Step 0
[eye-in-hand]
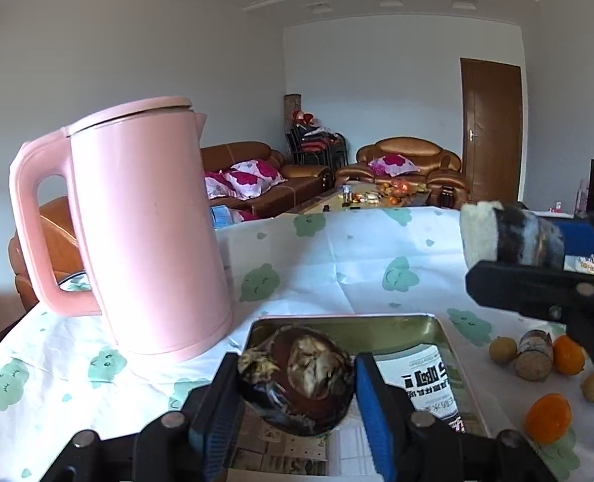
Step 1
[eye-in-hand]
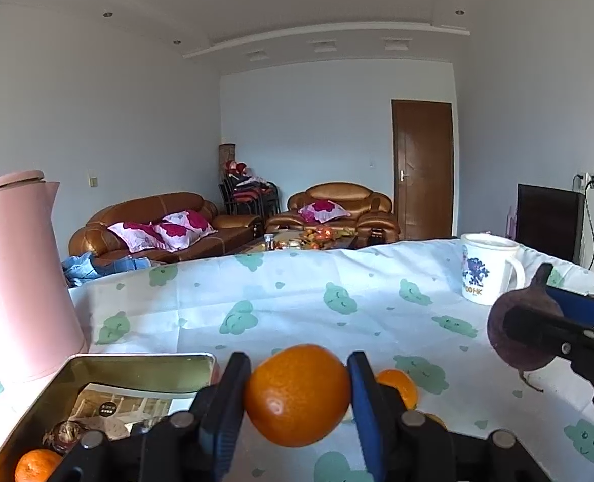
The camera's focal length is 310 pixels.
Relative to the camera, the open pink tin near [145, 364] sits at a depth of 22.8 cm.
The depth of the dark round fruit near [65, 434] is 14.1 cm.
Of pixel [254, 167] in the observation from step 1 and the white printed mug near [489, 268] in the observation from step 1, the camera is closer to the white printed mug near [489, 268] in the observation from step 1.
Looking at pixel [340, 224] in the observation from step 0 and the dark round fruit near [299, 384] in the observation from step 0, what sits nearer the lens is the dark round fruit near [299, 384] in the observation from step 0.
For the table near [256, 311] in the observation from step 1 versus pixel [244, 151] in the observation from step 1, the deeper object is pixel [244, 151] in the observation from step 1.
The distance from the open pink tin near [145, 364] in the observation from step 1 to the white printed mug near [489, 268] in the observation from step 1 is 45.0 cm.
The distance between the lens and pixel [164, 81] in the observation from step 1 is 328.8 cm.
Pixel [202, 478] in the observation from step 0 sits 5.7 cm from the camera.
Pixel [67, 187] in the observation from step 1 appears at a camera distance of 214.8 cm.
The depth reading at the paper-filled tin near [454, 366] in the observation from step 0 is 17.7 cm.
